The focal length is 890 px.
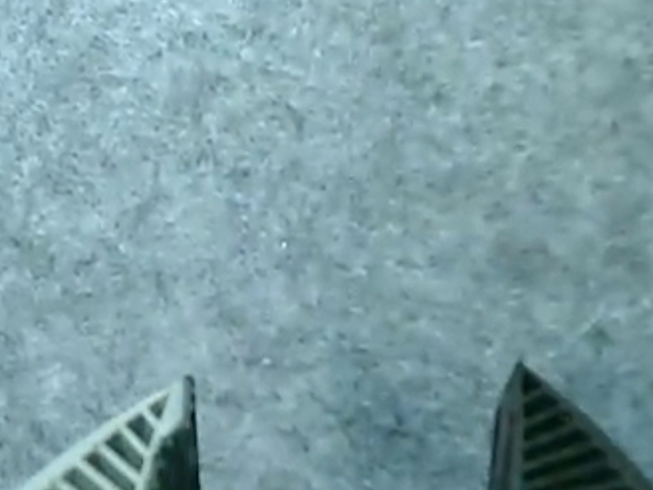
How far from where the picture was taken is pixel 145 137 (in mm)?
152

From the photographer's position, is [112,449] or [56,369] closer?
[112,449]

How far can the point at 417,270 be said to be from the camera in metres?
0.138

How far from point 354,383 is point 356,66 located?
0.165 ft

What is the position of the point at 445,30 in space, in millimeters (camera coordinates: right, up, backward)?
(18, 33, -141)

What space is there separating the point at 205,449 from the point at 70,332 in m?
0.031

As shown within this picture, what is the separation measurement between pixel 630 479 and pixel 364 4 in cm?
8.3

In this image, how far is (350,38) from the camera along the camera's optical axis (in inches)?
5.70

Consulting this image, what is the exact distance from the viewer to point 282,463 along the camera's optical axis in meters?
0.139

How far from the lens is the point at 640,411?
12.7cm

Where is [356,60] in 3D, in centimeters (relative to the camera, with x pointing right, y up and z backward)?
(0.5, 3.0, -14.4)

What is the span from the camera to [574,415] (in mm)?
114

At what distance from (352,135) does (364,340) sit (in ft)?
0.106

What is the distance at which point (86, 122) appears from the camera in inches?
6.12

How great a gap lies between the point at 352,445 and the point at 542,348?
0.105 ft

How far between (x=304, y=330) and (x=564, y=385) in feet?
0.130

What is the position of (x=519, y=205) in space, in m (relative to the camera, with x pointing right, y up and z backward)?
(0.029, 0.006, -0.135)

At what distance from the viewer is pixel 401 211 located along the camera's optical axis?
5.48 inches

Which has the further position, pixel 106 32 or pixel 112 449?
pixel 106 32

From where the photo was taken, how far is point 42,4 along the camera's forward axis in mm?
160

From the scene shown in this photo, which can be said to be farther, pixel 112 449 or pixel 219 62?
pixel 219 62
